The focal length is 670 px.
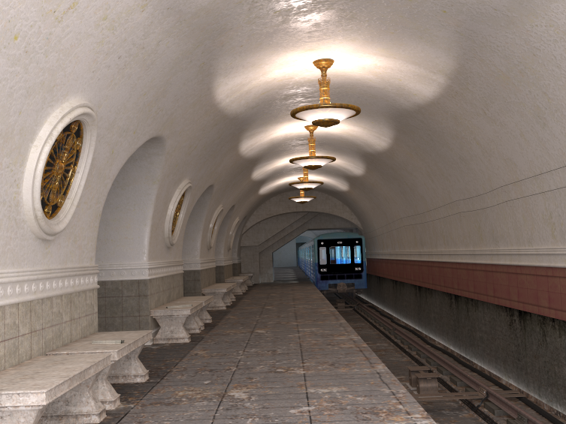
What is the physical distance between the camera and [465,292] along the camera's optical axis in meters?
13.1

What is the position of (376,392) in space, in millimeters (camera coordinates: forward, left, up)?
(6001, -839, -1622)

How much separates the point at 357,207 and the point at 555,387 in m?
17.4

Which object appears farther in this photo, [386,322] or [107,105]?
[386,322]

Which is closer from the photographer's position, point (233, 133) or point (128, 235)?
point (128, 235)

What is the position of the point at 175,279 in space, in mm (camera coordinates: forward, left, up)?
(12426, 1997, -1256)

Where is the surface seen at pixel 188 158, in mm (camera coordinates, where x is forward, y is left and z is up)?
(10834, 1537, 867)

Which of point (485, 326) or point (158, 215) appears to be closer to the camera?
point (158, 215)

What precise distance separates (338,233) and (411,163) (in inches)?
557

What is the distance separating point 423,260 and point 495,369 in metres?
5.42

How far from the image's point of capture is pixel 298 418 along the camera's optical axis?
5156 millimetres

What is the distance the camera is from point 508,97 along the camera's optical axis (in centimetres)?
809

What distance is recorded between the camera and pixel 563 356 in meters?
8.77

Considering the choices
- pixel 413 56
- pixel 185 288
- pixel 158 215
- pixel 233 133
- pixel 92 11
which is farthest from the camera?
pixel 185 288

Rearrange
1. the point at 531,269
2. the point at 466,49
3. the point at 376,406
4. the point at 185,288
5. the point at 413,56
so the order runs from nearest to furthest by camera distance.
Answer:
1. the point at 376,406
2. the point at 466,49
3. the point at 413,56
4. the point at 531,269
5. the point at 185,288

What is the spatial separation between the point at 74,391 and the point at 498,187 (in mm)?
7142

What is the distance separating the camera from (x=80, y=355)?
5.49 meters

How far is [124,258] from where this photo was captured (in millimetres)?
10035

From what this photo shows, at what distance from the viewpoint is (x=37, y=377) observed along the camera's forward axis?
4.49 meters

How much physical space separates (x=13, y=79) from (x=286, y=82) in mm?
6344

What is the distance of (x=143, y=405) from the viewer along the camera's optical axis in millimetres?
5829

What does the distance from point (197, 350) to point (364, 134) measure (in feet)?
23.1

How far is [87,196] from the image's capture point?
6.77 m
